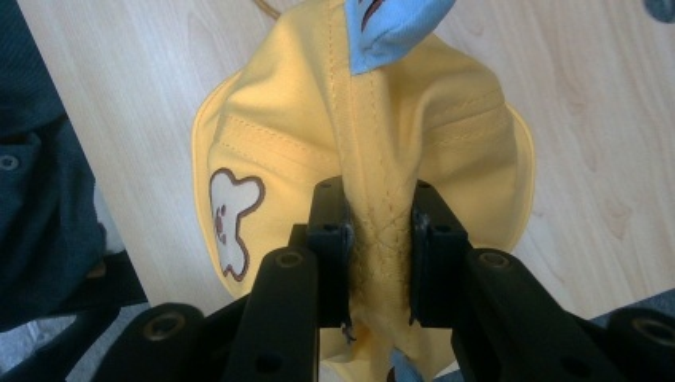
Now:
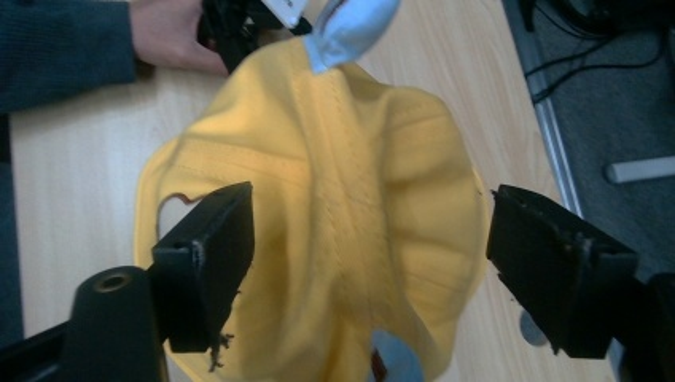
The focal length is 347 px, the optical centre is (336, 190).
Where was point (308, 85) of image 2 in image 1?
moved
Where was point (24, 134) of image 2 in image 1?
out of view
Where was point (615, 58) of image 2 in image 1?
out of view
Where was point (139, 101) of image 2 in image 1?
out of view
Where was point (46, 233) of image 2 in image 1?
out of view
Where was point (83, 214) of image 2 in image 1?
out of view
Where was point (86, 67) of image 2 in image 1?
out of view
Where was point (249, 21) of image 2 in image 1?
out of view
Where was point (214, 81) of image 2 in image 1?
out of view
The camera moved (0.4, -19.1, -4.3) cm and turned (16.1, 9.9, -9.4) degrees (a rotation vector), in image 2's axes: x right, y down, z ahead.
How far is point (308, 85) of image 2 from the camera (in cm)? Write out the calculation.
Same point in image 1: it moved, so can't triangulate
Depth by eye ≈ 11.6 cm
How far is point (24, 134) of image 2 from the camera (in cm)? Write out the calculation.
Same point in image 1: out of view, so can't triangulate
Depth by eye ≈ 33.3 cm
